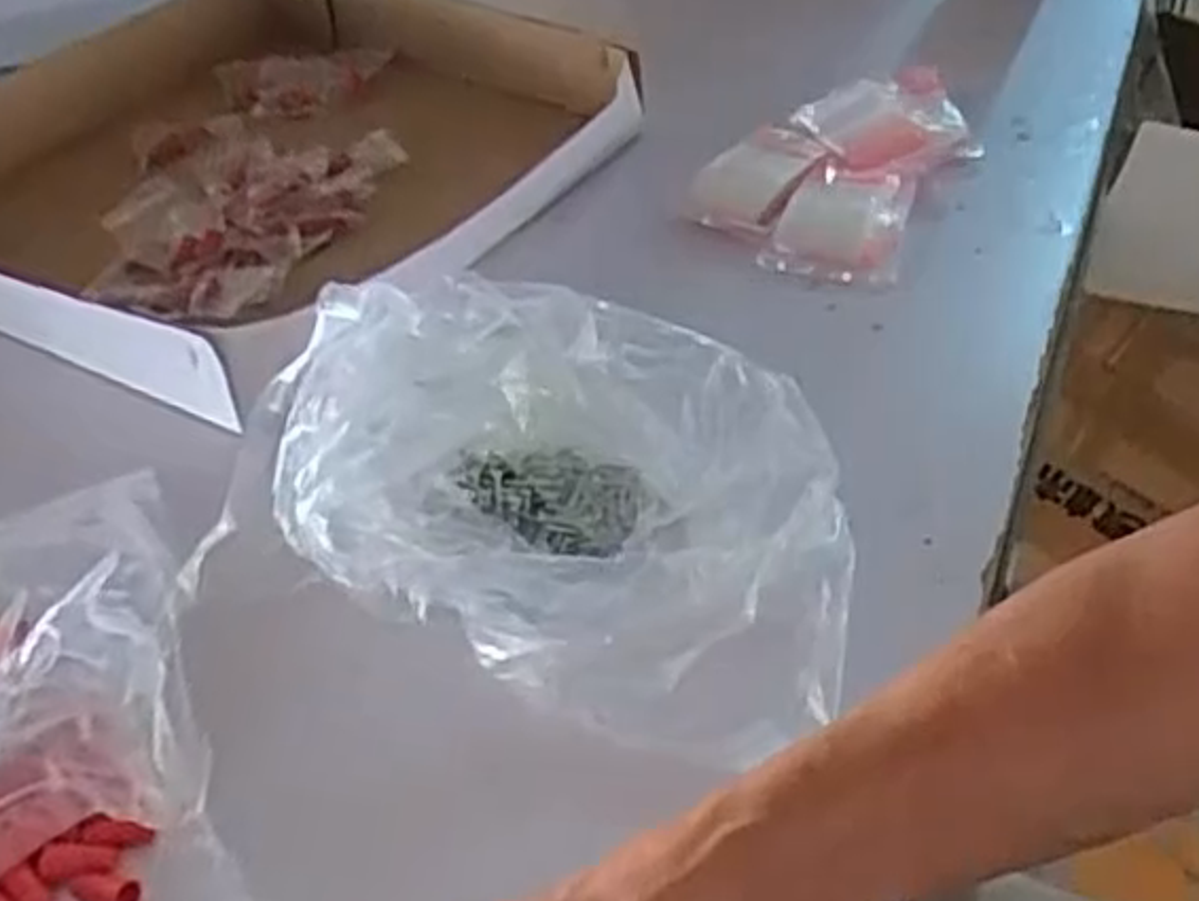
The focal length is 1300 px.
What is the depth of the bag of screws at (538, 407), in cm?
52.7
